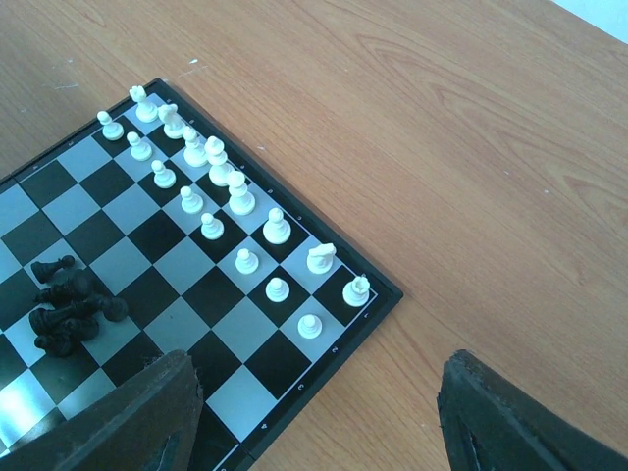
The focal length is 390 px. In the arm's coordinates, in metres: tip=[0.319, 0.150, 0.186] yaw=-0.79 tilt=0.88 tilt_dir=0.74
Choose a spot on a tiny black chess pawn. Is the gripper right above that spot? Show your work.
Tiny black chess pawn: pixel (44, 270)
Going straight down, the gripper lands at: (305, 395)
Gap right in the image ≈ -0.176 m
Gap up in the image ≈ 0.073 m
Image right, in the arm's axes = (cos(yaw), sin(yaw)) = (cos(-0.79), sin(-0.79)) = (0.704, -0.710)
Image up, in the arm's axes = (-sin(yaw), cos(yaw)) = (0.710, 0.704)
Move = gap right × image right + gap up × image up = -0.176 × (0.704, -0.710) + 0.073 × (0.710, 0.704) = (-0.072, 0.176) m
Target = tip + move = (0.319, 0.150) + (-0.072, 0.176) = (0.247, 0.326) m
Length of the move = √((-0.072)² + 0.176²) = 0.190 m
Lined up (within 0.02 m)? 0.190 ≥ 0.02, so no
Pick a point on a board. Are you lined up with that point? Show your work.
Board: pixel (85, 201)
Going straight down, the gripper lands at: (305, 395)
Gap right in the image ≈ -0.169 m
Gap up in the image ≈ 0.131 m
Image right, in the arm's axes = (cos(yaw), sin(yaw)) = (cos(-0.79), sin(-0.79)) = (0.704, -0.710)
Image up, in the arm's axes = (-sin(yaw), cos(yaw)) = (0.710, 0.704)
Move = gap right × image right + gap up × image up = -0.169 × (0.704, -0.710) + 0.131 × (0.710, 0.704) = (-0.026, 0.212) m
Target = tip + move = (0.319, 0.150) + (-0.026, 0.212) = (0.293, 0.362) m
Length of the move = √((-0.026)² + 0.212²) = 0.214 m
Lined up (within 0.02 m)? 0.214 ≥ 0.02, so no
